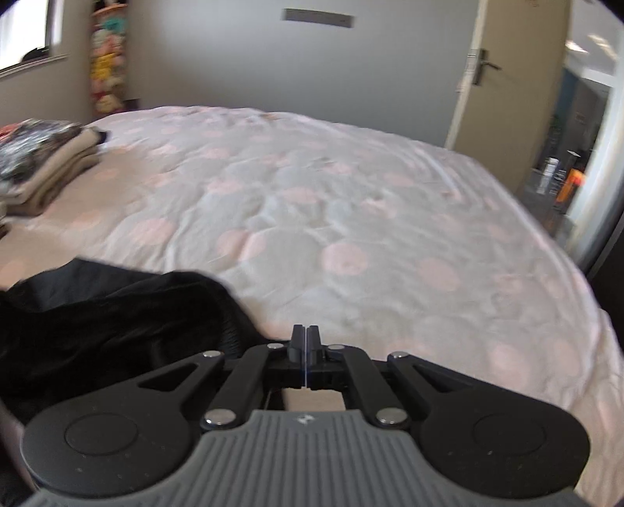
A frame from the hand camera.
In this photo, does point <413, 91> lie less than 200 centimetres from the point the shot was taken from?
Yes

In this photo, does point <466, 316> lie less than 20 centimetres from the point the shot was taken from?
No

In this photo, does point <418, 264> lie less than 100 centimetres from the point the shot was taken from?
Yes

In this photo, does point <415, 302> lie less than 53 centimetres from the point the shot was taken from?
Yes

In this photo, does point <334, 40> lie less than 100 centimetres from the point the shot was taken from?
No

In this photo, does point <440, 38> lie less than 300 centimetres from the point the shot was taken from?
Yes

